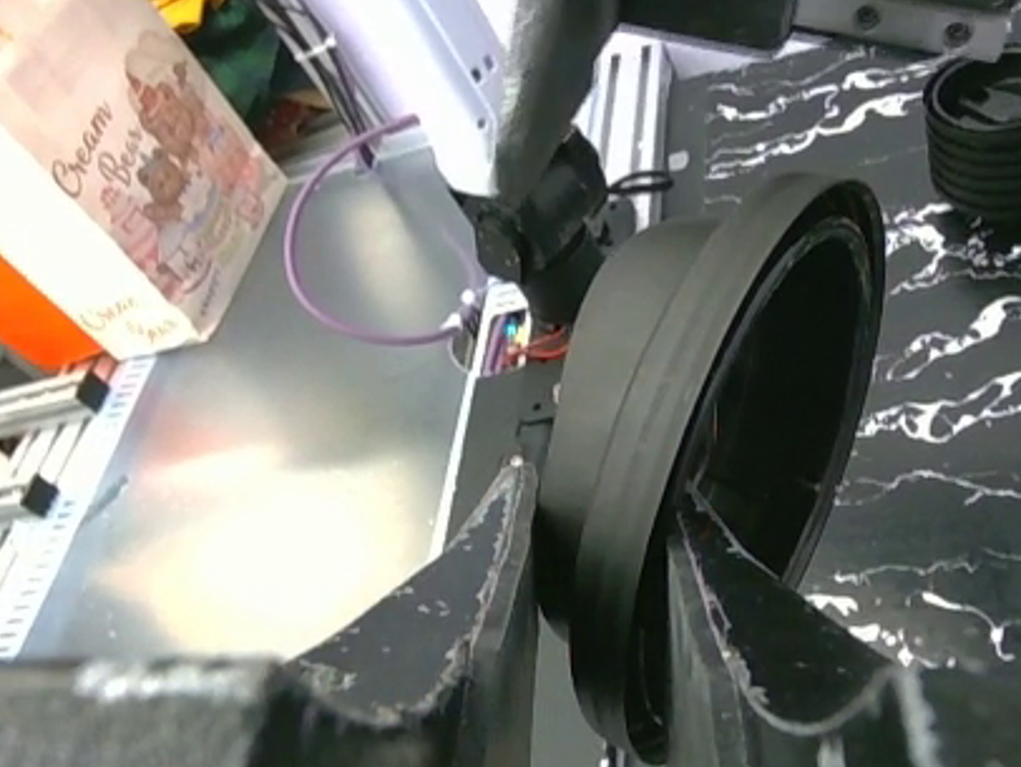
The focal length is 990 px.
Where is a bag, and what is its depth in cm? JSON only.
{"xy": [61, 119], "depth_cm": 73.5}
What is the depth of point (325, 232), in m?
0.900
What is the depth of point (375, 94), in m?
0.929
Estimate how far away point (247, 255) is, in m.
0.914
